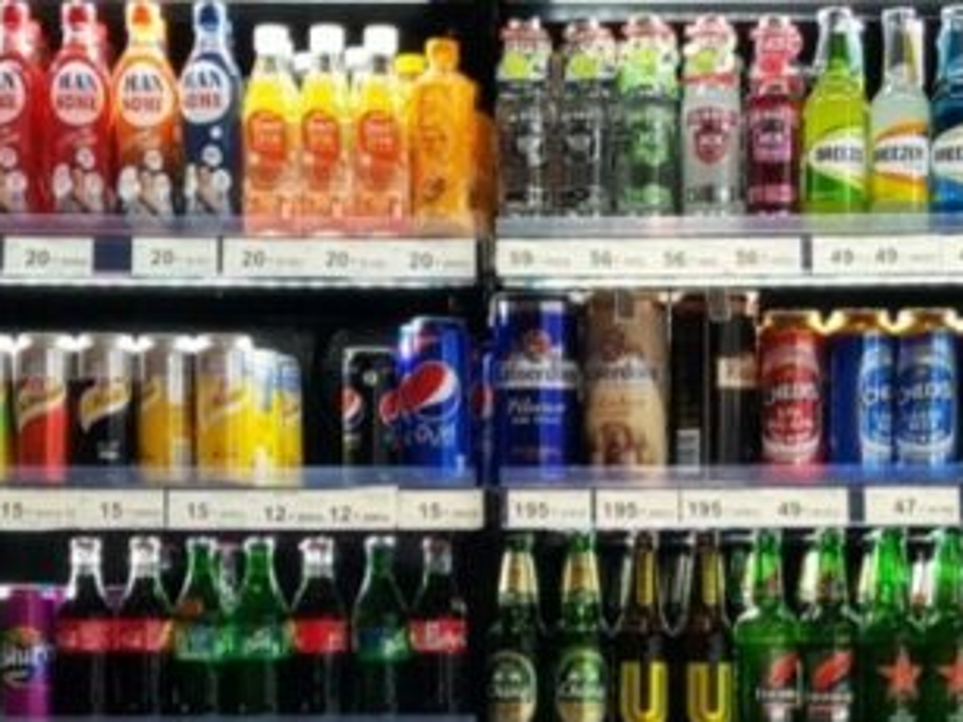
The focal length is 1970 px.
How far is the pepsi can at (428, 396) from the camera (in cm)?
340.8
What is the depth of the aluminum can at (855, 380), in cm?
343.0
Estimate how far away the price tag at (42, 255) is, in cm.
317.4
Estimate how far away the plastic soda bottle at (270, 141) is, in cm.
340.8
